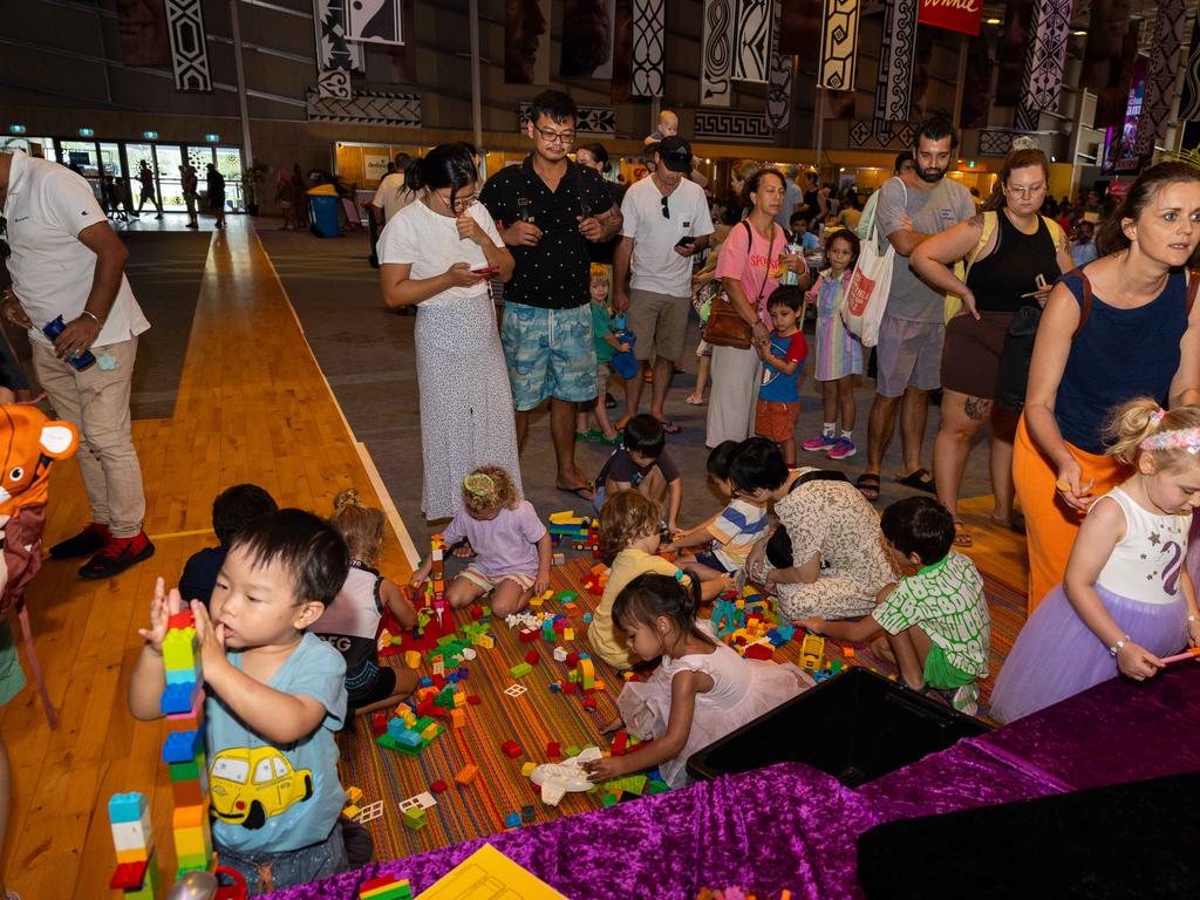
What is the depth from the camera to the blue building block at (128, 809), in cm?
121.9
